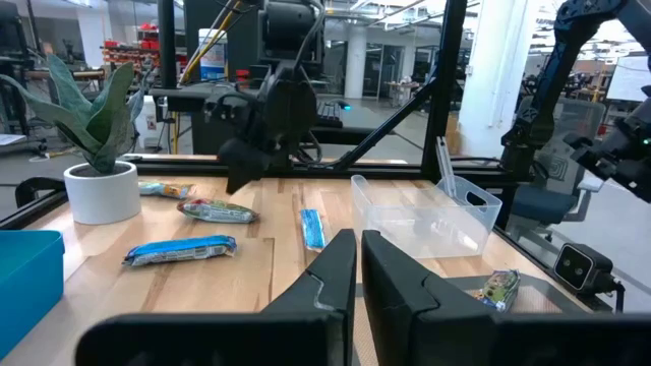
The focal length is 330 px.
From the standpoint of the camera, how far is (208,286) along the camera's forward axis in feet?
1.28

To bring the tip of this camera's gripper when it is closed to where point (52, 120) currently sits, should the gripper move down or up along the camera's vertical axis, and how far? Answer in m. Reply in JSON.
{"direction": "up", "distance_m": 0.114}

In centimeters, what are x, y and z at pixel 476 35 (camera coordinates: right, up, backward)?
(166.5, 169.6, -367.0)

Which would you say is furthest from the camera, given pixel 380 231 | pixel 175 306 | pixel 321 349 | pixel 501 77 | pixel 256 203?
pixel 501 77

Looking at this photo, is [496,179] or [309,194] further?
[496,179]

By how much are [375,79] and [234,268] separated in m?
4.28

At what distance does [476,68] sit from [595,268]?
12.789 ft

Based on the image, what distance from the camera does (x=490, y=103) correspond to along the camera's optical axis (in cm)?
369.2

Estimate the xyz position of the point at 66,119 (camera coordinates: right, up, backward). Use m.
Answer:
(-0.377, 0.096, -0.469)

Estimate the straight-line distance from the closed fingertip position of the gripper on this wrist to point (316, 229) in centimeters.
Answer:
42.1

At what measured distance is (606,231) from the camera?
2.33 m

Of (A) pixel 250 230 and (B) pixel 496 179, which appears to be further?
(B) pixel 496 179

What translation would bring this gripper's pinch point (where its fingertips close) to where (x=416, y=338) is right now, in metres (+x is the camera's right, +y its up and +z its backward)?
(0.005, -0.008, 0.052)

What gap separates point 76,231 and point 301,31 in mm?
437

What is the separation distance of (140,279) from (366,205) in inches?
11.77

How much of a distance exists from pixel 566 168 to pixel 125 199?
2.35 m

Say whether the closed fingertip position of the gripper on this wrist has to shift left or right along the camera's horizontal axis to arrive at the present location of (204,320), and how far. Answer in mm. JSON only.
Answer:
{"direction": "left", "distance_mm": 23}

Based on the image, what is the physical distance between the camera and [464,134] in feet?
13.21

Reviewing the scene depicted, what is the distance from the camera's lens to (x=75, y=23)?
3.77 m

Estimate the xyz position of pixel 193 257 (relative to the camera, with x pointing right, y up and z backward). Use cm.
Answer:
(-17.9, -9.6, -43.7)

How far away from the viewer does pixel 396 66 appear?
171.44 inches

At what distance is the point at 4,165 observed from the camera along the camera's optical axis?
2399mm

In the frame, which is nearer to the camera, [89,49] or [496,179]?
[496,179]

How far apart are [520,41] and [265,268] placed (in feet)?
12.93

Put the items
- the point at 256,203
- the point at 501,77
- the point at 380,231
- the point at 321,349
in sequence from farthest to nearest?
the point at 501,77
the point at 256,203
the point at 380,231
the point at 321,349

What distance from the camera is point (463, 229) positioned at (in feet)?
1.57

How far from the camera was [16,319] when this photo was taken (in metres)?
0.29
